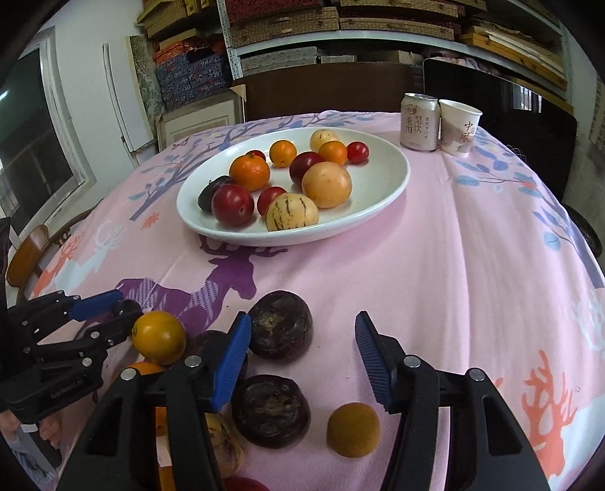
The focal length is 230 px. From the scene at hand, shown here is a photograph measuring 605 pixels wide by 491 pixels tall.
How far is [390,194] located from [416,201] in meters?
0.071

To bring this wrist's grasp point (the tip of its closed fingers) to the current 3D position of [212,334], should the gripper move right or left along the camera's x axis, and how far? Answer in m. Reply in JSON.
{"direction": "left", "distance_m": 0.056}

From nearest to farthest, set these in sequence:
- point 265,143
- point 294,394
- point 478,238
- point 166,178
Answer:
point 294,394 < point 478,238 < point 265,143 < point 166,178

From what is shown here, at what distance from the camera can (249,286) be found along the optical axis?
0.562 feet

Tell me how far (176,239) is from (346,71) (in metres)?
1.058

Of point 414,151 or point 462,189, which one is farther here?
point 414,151

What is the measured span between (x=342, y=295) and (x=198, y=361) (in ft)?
0.350

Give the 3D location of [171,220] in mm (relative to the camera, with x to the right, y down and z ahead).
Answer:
(-166, -46, 254)

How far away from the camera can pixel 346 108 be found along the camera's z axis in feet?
3.013

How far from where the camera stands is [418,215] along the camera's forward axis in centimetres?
20.0

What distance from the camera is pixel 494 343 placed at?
105 mm

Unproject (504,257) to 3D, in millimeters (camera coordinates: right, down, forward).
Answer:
(170, -1, 144)

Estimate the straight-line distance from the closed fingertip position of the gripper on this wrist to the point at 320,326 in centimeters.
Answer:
1.8

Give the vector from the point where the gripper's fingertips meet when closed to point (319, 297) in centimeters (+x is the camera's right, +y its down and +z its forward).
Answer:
(0.9, -0.9, 2.8)

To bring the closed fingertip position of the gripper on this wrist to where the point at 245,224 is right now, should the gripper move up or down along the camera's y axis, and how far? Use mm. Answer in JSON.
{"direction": "up", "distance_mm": 67}

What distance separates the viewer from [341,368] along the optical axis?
0.400 ft

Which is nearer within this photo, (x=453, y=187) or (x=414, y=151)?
(x=453, y=187)

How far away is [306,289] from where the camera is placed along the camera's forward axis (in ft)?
0.535

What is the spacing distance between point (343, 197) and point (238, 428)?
0.187 metres

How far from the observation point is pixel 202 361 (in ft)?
0.235

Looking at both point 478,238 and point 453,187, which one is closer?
point 478,238

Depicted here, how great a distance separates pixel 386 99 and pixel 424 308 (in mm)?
1076

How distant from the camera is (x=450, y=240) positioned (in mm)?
172

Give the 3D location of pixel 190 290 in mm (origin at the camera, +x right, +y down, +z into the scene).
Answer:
(-94, 27, 176)

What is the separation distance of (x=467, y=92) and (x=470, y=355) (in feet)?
3.588

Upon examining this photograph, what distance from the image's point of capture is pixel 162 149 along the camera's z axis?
1163 millimetres

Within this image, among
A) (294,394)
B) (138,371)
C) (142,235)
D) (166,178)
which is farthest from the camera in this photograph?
(166,178)
